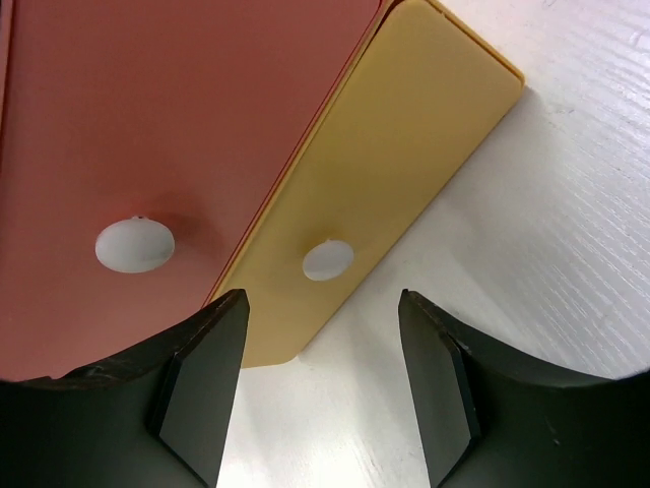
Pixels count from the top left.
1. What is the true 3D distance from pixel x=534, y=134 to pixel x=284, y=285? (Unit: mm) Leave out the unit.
114
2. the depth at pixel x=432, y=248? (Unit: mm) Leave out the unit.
177
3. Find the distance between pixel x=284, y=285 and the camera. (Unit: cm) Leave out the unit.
17.0
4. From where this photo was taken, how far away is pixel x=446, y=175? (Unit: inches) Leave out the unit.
6.3
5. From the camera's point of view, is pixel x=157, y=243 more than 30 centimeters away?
No.
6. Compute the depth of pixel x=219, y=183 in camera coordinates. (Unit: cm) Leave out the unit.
11.8
